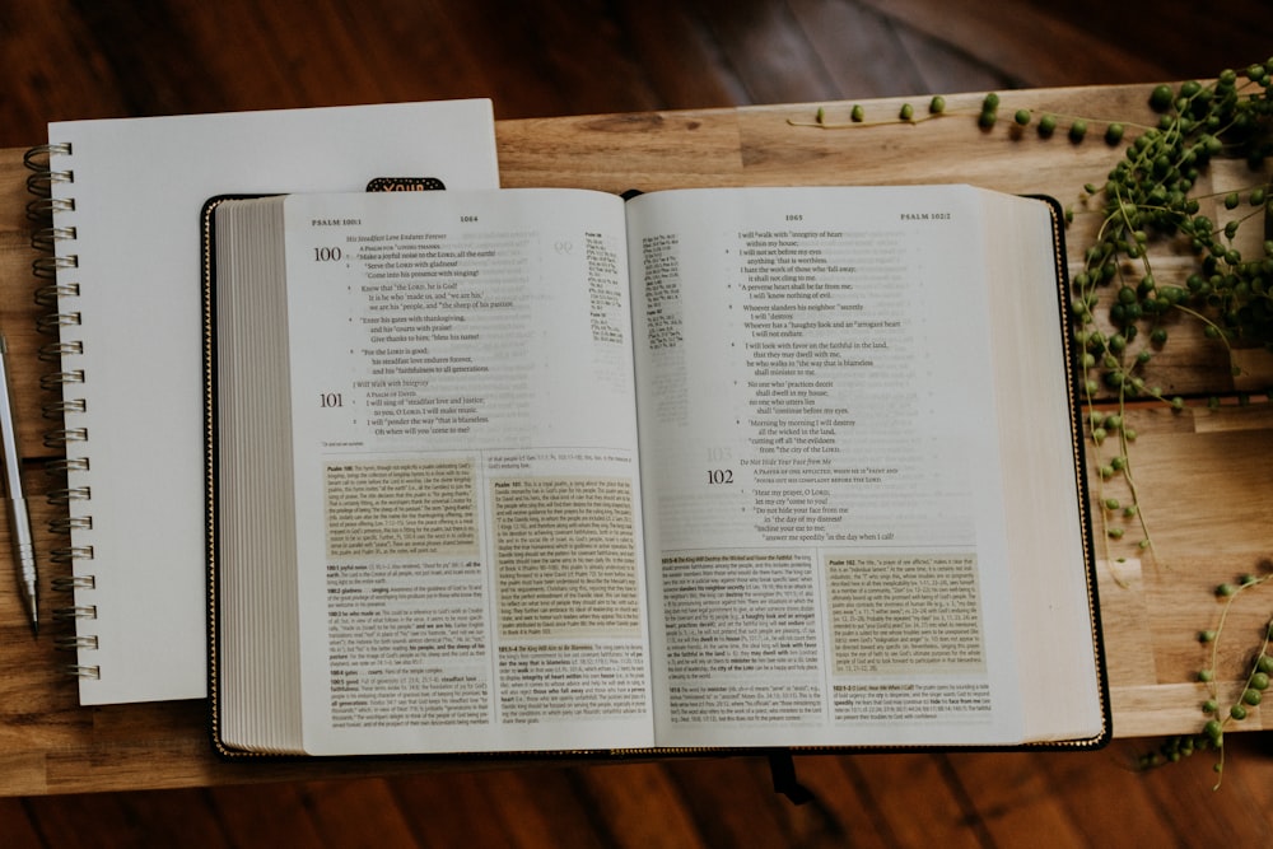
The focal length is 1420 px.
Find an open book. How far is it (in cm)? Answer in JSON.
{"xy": [646, 472], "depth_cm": 59.4}
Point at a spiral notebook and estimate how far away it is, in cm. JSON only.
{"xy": [159, 344], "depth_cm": 60.3}
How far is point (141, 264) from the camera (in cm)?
60.6
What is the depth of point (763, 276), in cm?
59.5
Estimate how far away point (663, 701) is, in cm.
58.2
